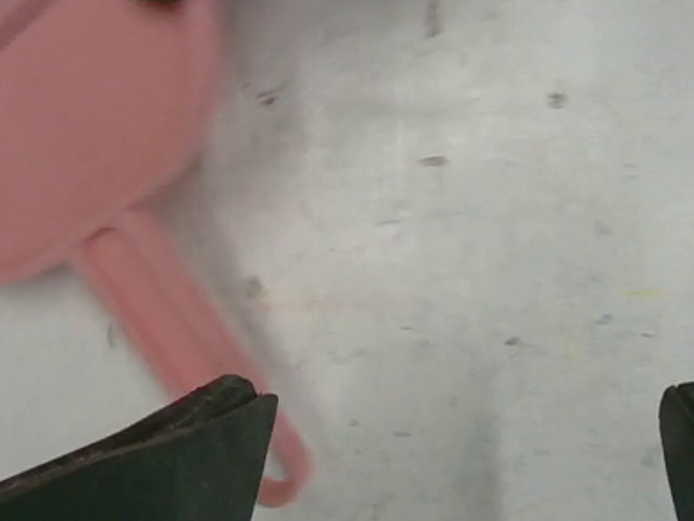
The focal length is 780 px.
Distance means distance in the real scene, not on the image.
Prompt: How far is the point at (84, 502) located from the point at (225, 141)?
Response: Approximately 15.5 cm

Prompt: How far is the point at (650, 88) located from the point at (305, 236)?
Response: Approximately 11.8 cm

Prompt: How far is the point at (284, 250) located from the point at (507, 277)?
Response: Approximately 6.9 cm

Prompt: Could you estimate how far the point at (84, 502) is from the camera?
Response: Approximately 9.1 cm

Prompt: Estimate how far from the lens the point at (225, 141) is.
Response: Approximately 23.3 cm

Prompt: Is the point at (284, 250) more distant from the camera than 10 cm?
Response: Yes

